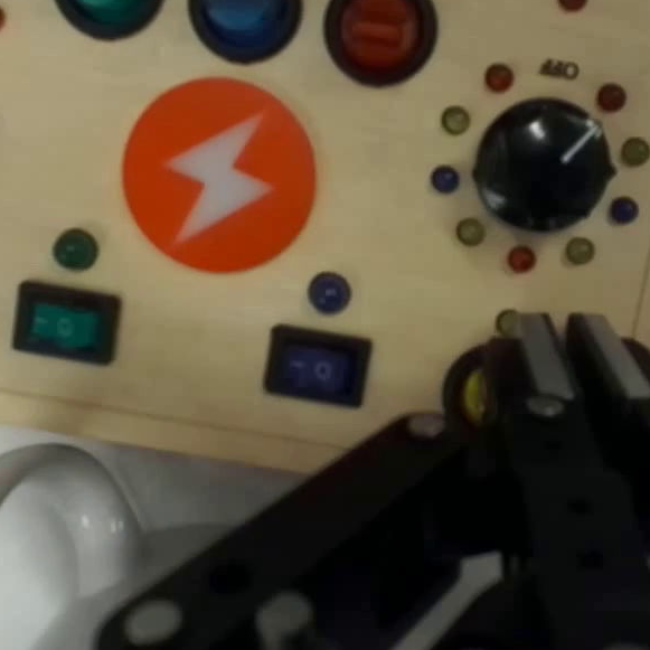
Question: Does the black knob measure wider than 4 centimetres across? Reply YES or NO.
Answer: NO

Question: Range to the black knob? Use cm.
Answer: roughly 15.7 centimetres

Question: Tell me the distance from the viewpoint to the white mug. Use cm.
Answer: roughly 19.0 centimetres

